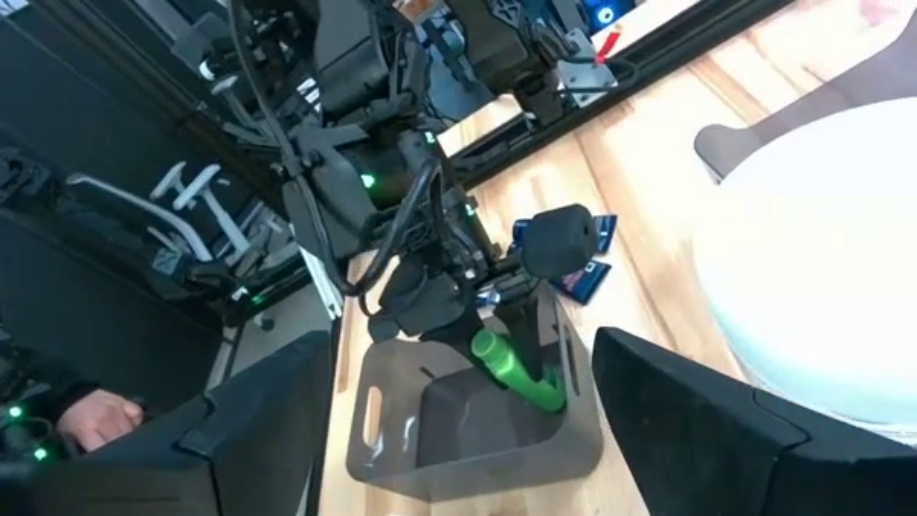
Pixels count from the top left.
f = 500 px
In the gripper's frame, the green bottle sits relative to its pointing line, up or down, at 0.164 m down.
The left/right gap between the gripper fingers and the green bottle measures 0.078 m to the right.
